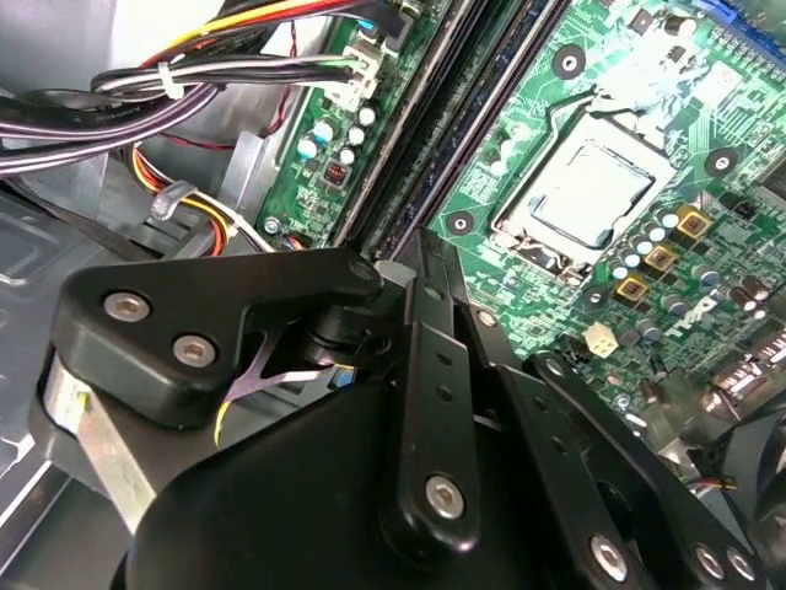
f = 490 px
true width of the processor socket: 49 mm.
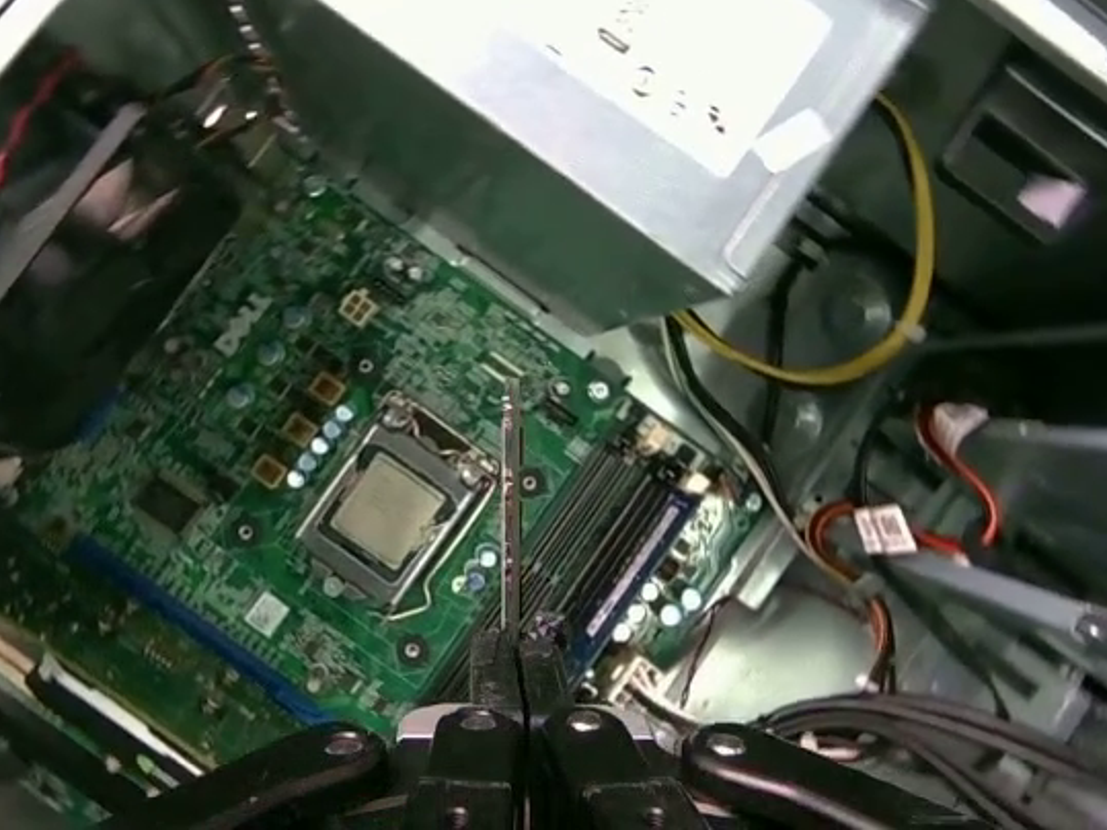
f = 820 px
true width of the CPU socket: 66 mm.
